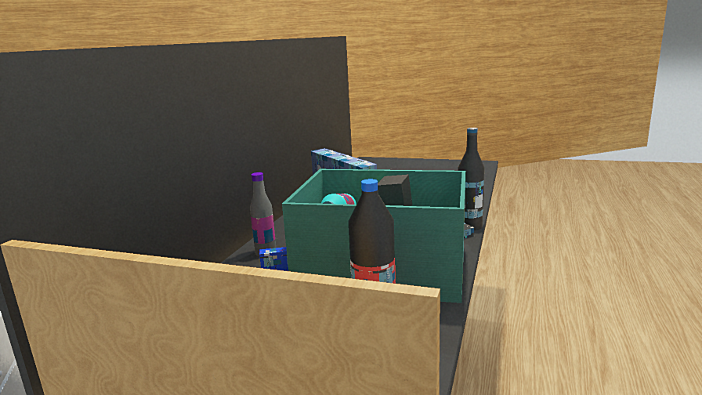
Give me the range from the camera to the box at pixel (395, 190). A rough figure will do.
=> approx. 47 inches
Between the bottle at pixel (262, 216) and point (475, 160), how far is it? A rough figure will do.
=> approx. 25 inches
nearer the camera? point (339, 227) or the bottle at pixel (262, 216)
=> point (339, 227)
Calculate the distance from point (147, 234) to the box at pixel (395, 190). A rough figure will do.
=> approx. 23 inches
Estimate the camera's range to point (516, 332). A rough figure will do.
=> approx. 93 inches
